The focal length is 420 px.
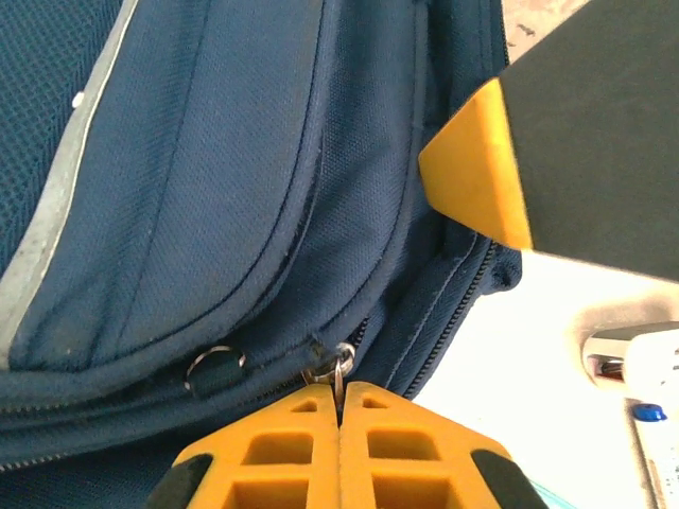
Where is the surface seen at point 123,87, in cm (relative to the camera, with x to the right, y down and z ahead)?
(-4.8, -3.8, 9.4)

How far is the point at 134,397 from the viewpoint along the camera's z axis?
0.100 meters

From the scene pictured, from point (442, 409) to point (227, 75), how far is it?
170 mm

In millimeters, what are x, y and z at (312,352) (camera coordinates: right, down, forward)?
(-6, 25, 104)

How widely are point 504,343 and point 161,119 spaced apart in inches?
7.26

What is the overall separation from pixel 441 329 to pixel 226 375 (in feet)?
0.213

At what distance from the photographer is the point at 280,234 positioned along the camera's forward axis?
0.323 feet

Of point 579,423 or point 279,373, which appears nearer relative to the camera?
point 279,373

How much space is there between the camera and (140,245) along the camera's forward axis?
9.4 centimetres

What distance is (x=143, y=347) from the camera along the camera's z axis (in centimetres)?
9.2

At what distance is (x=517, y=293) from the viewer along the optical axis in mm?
212

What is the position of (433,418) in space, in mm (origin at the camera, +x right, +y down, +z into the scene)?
(18, 30, 73)

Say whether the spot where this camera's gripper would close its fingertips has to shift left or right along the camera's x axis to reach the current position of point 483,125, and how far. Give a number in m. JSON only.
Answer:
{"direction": "right", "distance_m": 0.028}

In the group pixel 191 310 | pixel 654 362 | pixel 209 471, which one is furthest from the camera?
pixel 654 362

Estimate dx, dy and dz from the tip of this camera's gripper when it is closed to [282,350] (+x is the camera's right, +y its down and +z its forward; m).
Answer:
(-0.014, -0.010, 0.010)

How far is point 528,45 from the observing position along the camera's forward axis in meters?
0.238

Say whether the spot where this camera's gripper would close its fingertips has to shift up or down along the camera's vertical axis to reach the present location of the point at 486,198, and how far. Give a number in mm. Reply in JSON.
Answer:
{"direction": "up", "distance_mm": 46}

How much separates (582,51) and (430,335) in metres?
0.084

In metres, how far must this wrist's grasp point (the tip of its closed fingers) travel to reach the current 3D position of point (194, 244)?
0.049

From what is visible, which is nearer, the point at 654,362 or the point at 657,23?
the point at 657,23

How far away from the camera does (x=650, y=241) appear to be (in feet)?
0.232

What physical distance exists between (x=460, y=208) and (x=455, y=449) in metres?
0.055

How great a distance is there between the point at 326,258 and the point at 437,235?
0.148 ft

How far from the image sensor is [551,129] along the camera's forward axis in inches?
2.96

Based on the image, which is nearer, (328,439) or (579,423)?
(328,439)

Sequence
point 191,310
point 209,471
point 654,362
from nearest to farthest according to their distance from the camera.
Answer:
1. point 209,471
2. point 191,310
3. point 654,362

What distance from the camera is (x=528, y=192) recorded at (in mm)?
81
